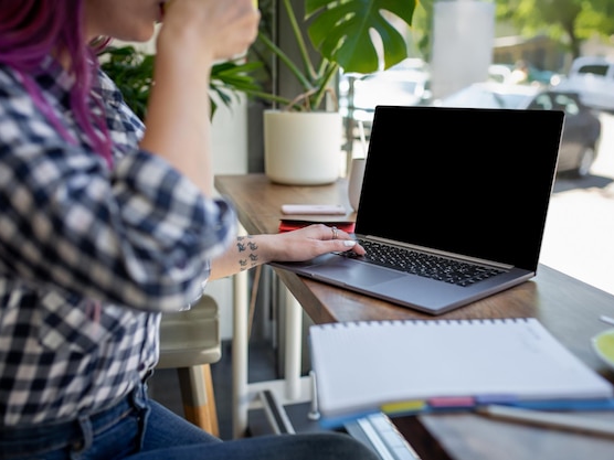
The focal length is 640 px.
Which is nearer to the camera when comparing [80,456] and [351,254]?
[80,456]

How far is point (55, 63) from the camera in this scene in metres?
0.66

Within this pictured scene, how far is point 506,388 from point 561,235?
0.99 meters

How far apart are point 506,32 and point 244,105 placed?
1.16 m

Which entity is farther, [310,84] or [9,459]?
[310,84]

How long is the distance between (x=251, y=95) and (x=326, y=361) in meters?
1.59

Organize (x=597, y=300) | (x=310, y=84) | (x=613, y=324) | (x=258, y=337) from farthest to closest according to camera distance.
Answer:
(x=258, y=337), (x=310, y=84), (x=597, y=300), (x=613, y=324)

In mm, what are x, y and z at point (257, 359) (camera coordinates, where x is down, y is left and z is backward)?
(509, 193, -2509)

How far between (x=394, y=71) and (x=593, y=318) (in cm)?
120

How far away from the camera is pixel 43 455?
0.71 m

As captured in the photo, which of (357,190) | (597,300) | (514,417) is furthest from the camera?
(357,190)

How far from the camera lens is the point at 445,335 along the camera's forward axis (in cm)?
67

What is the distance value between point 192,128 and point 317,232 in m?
0.44

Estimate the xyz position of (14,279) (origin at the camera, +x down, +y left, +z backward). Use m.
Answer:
(0.05, 0.29, -0.63)

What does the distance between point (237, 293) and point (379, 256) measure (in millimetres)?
879

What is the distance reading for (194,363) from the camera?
1.48m

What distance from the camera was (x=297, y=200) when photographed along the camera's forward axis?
152 centimetres

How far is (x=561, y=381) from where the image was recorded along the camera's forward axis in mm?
564

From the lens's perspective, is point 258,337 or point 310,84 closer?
point 310,84

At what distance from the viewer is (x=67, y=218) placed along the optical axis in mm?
522

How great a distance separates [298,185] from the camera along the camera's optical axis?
1735mm

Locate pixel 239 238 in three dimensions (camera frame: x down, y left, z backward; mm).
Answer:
(15, 112, -1053)

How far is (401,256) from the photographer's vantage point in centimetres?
101
